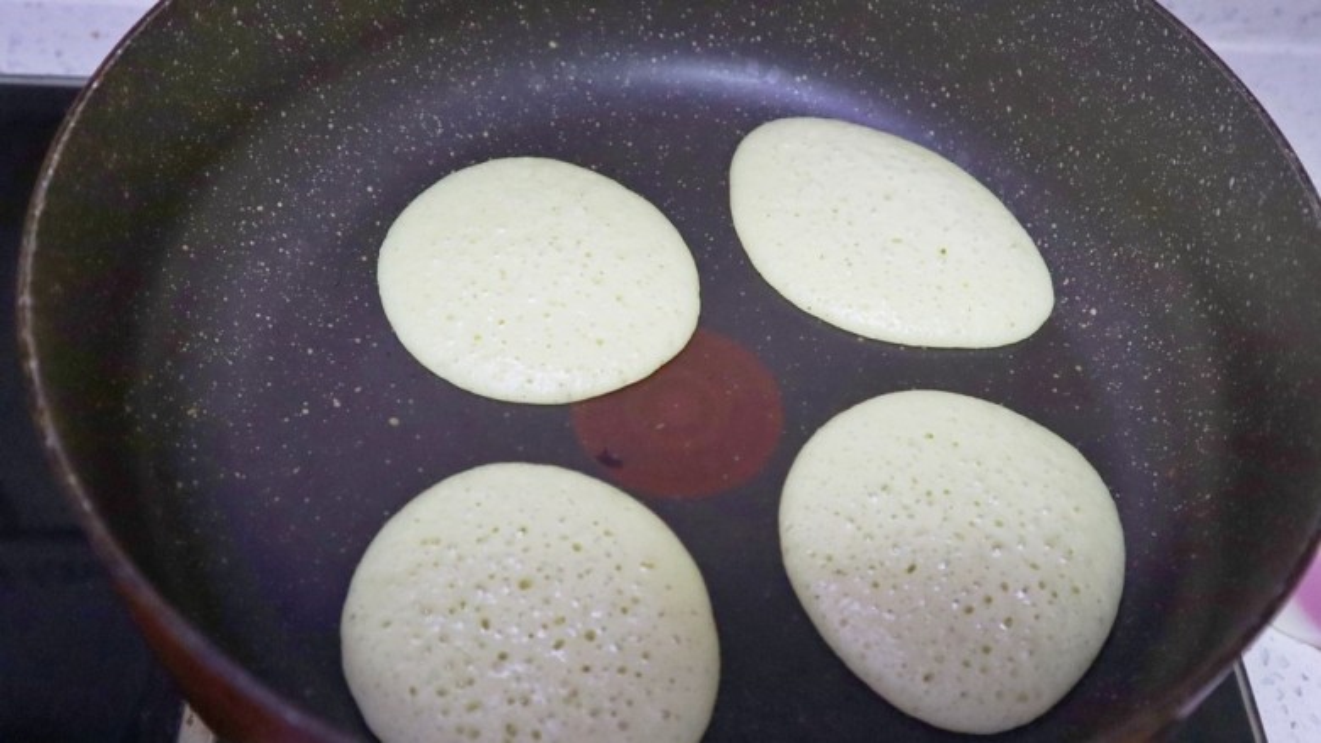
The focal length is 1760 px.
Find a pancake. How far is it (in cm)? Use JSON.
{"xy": [952, 557], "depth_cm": 41.3}
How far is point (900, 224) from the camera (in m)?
0.471
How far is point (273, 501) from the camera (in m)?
0.416
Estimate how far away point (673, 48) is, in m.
0.504
